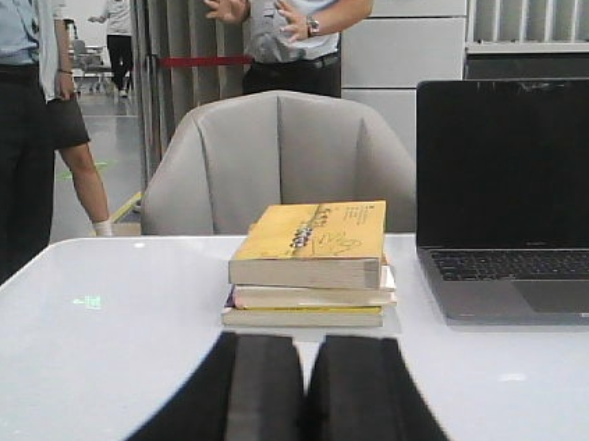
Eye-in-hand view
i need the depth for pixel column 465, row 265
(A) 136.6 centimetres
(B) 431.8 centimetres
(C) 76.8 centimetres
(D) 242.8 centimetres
(C)
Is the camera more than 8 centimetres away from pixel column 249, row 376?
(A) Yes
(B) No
(A)
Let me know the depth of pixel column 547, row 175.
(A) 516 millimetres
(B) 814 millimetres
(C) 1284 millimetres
(B)
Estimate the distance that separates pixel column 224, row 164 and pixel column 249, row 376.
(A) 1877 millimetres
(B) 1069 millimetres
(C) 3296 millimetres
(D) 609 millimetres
(B)
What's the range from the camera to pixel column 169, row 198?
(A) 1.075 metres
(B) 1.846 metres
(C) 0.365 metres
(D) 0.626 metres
(A)
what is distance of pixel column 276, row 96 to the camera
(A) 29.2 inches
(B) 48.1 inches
(B)
